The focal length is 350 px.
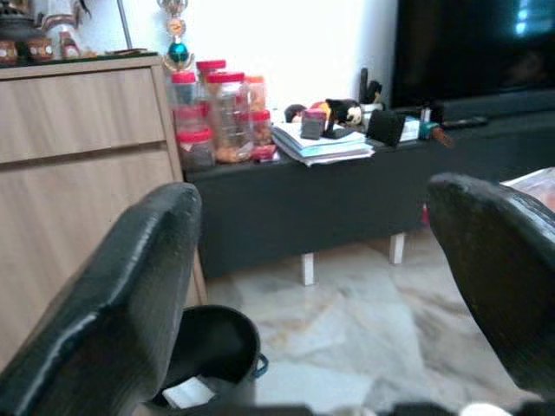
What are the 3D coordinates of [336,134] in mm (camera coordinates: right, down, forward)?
(181, -206, 1078)

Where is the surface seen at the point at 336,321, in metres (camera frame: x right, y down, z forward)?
(0.206, 0.414, 1.222)

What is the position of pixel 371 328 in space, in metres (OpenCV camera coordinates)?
(0.318, 0.423, 1.178)

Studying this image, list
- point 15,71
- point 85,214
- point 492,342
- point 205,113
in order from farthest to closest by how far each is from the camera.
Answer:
point 205,113
point 85,214
point 15,71
point 492,342

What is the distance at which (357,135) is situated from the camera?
107.9cm

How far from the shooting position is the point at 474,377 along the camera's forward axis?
983 millimetres

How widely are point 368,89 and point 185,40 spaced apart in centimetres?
73.3

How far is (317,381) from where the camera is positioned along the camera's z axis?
1.006 metres

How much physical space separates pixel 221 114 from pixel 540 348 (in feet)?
3.400

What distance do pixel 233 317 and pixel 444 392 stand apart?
1.998 feet

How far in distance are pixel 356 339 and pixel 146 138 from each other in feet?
2.892

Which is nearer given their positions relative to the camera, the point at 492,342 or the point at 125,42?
the point at 492,342

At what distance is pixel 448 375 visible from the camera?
3.264 ft

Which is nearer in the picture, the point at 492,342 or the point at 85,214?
the point at 492,342

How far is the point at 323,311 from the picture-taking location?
1.265 metres

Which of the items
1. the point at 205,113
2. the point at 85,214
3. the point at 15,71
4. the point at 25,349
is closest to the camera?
the point at 25,349

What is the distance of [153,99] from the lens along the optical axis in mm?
739

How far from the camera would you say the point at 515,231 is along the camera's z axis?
0.221 ft

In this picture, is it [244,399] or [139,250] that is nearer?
[139,250]

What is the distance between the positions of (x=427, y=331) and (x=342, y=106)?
0.864 m

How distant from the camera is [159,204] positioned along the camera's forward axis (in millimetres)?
74

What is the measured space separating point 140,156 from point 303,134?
501 mm

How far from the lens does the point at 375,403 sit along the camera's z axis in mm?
935
